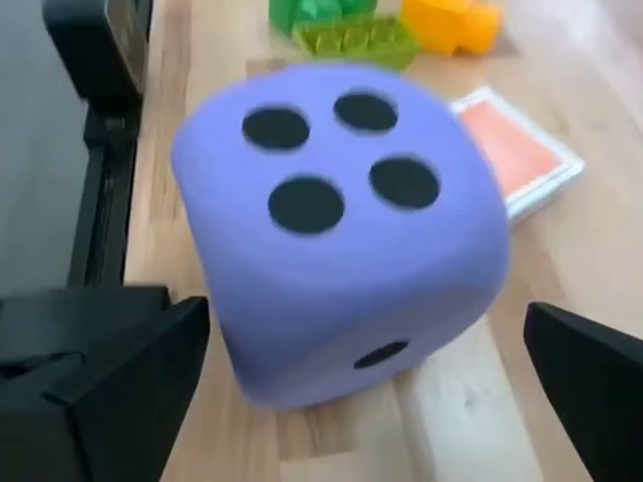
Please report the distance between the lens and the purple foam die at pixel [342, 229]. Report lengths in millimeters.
Measured from the camera, the purple foam die at pixel [342, 229] is 87 mm away.

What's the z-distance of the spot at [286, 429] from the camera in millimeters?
Seen from the camera, the spot at [286, 429] lies at a depth of 146 mm.

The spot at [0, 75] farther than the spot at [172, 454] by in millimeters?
Along the optical axis, the spot at [0, 75] lies beyond the spot at [172, 454] by 1286 mm.

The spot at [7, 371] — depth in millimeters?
As far as I can tell, the spot at [7, 371] is 146 mm from the camera.

